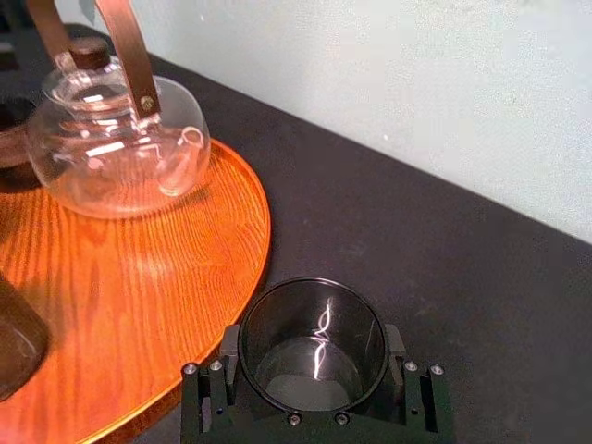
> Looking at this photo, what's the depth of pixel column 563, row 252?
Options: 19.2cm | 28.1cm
28.1cm
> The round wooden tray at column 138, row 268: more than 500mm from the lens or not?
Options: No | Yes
No
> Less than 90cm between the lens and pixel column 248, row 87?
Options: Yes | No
Yes
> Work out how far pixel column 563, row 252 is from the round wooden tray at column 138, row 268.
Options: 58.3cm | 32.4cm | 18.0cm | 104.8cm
32.4cm
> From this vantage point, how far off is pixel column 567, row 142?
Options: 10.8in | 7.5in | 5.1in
10.8in
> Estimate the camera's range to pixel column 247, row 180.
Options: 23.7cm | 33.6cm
33.6cm
